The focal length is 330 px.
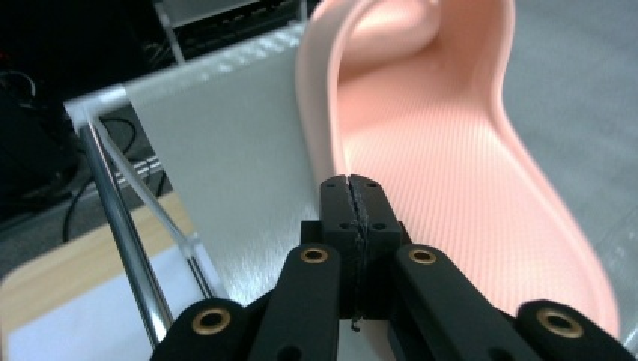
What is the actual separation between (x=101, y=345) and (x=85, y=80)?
161.4cm

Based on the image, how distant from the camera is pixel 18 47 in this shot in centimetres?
132.2

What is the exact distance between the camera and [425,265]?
2.73 inches

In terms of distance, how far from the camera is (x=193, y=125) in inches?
8.40

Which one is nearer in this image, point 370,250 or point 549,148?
point 370,250

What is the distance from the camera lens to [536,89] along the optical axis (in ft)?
1.536

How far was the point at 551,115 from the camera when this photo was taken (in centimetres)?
43.8

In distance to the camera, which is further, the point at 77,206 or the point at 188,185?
the point at 77,206

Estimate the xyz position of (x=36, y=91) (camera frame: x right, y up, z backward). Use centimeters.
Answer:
(-124.4, 39.6, -142.7)

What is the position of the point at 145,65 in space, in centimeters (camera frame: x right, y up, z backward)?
(-82.1, 54.5, -153.2)

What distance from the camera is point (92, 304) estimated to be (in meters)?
0.325

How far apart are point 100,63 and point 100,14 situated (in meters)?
0.233

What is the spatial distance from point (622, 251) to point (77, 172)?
1723 millimetres

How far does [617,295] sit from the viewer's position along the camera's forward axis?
0.304 metres

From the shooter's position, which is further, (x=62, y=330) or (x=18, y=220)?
(x=18, y=220)

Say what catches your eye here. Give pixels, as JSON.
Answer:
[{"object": "pink footbed", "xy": [443, 173]}]

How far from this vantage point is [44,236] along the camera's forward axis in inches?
49.96
